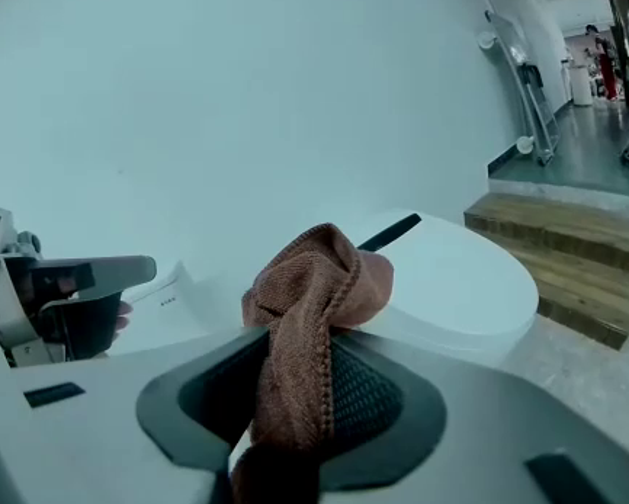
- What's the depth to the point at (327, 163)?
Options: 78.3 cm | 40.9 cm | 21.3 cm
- 78.3 cm
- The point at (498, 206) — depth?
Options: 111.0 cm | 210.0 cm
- 111.0 cm
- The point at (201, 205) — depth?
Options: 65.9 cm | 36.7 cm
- 65.9 cm
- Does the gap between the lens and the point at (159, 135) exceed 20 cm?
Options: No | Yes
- Yes
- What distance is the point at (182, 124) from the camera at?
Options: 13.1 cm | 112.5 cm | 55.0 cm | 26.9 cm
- 55.0 cm
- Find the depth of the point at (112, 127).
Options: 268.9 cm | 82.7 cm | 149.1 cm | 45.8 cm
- 45.8 cm
